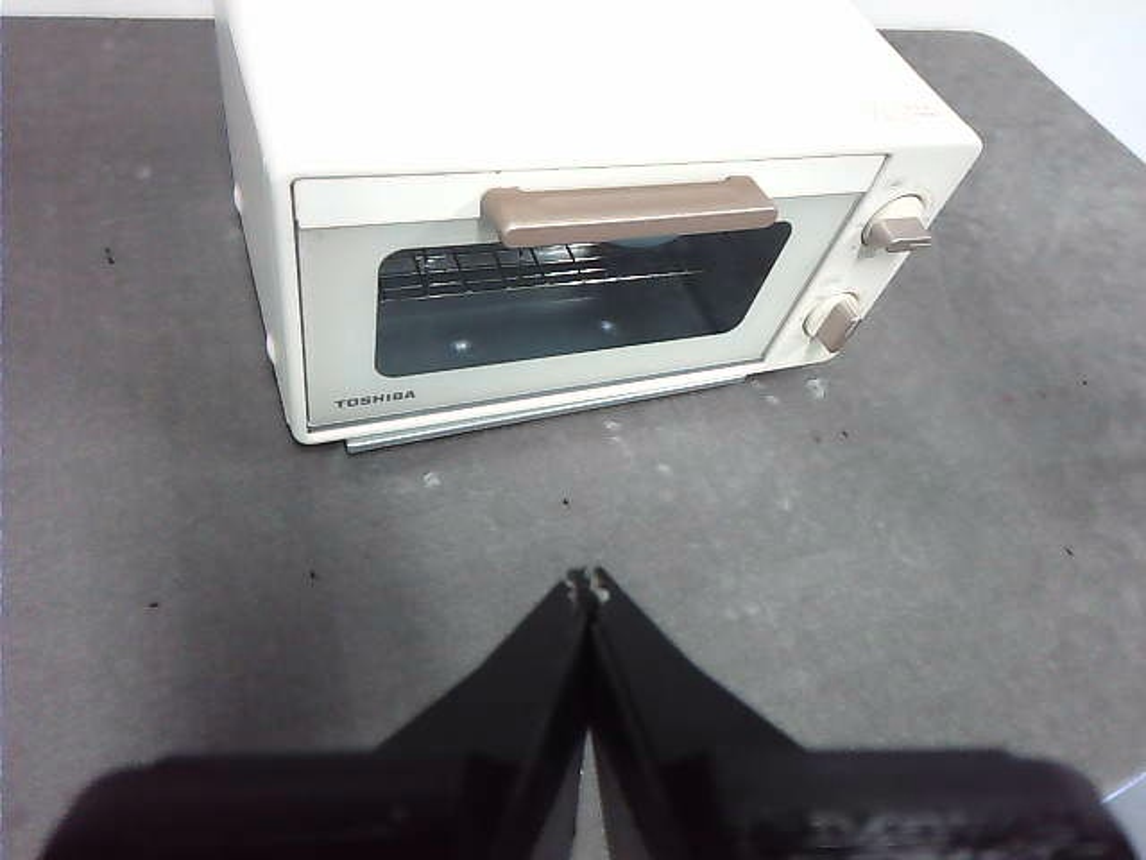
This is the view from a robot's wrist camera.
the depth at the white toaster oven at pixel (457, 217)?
13.5 inches
